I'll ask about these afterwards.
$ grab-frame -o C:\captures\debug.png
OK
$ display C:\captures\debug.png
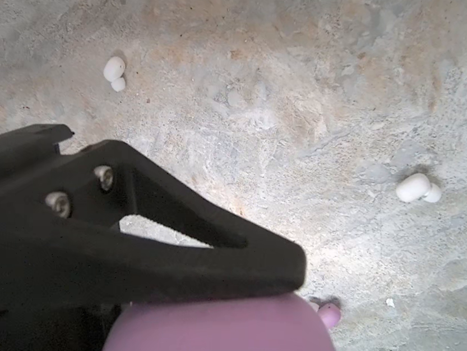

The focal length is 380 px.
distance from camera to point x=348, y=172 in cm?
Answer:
28.7
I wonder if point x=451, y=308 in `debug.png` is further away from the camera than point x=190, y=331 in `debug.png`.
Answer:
Yep
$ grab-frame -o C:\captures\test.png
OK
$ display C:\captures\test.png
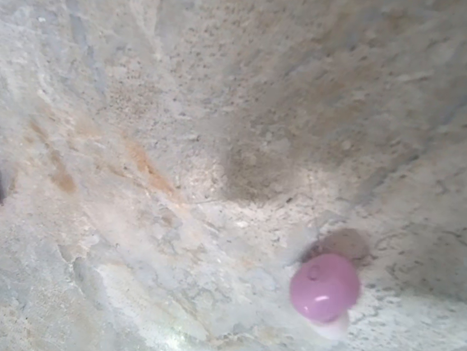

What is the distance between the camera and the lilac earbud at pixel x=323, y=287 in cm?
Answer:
11.0
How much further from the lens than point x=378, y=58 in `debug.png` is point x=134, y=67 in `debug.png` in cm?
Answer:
6.3
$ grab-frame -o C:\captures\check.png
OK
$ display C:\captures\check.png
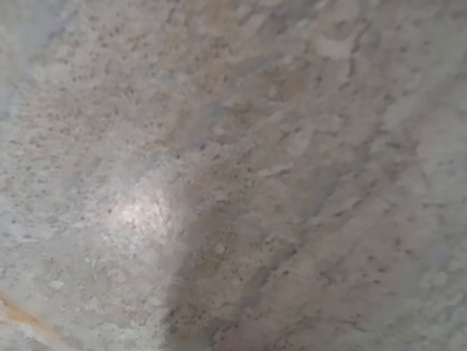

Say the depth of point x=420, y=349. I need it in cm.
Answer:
9.4
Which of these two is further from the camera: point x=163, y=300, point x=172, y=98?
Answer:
point x=163, y=300
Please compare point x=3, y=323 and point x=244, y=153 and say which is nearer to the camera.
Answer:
point x=244, y=153
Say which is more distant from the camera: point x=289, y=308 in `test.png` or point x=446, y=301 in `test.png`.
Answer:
point x=289, y=308 in `test.png`
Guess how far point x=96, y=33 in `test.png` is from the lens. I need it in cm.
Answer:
11.3
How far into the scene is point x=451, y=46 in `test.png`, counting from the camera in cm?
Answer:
8.5
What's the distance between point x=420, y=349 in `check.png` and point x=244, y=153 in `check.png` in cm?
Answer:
6.2
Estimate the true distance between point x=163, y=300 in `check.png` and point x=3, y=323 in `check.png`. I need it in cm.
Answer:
5.0
